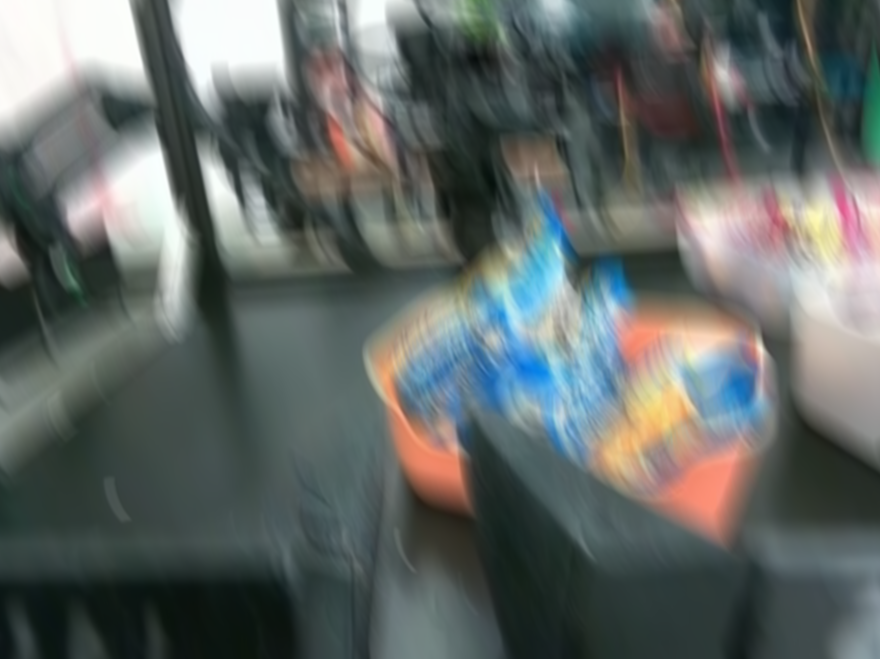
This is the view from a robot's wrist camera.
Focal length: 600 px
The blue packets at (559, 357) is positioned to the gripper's right.
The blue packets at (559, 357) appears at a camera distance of 31.4 cm.
